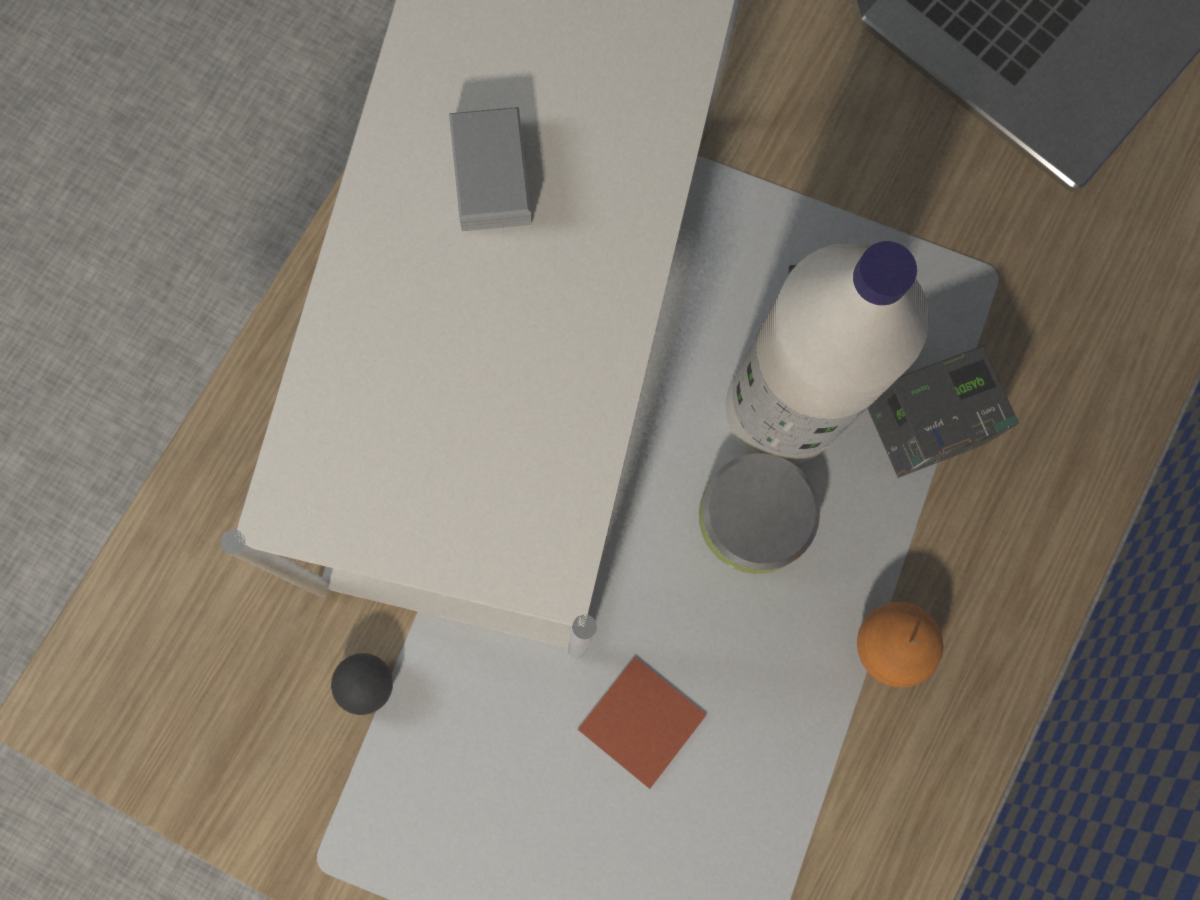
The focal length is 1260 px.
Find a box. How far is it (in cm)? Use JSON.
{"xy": [942, 411], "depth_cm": 88.5}
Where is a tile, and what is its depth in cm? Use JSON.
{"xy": [642, 722], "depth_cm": 90.4}
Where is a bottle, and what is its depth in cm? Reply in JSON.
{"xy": [828, 349], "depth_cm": 70.4}
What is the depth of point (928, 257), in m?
0.98
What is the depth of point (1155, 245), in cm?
99.5
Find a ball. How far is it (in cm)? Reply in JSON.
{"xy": [362, 684], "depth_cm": 86.4}
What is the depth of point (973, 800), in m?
0.91
